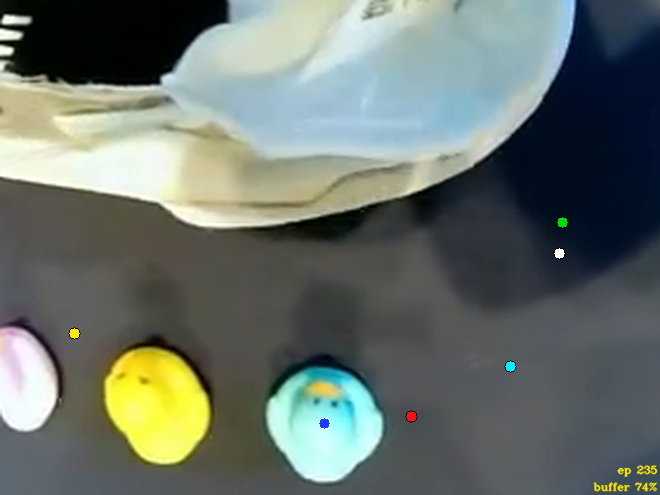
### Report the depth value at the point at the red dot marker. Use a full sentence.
Judging by eye, the point at the red dot marker is 21.3 centimeters from the camera.

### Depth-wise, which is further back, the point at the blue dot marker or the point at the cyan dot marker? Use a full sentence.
Of the point at the blue dot marker and the point at the cyan dot marker, the camera is farther from the point at the cyan dot marker.

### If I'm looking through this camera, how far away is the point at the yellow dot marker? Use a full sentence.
From the viewpoint of this photo, the point at the yellow dot marker is 21.6 centimeters away.

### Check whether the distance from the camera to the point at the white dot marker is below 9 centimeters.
No.

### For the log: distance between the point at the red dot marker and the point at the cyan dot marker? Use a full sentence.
The direct distance between the point at the red dot marker and the point at the cyan dot marker works out to 4.9 centimeters.

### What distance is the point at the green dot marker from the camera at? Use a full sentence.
In this image, the depth of the point at the green dot marker is roughly 19.6 centimeters.

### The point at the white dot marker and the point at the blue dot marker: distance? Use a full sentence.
The segment joining the point at the white dot marker and the point at the blue dot marker has a length of 12.0 centimeters.

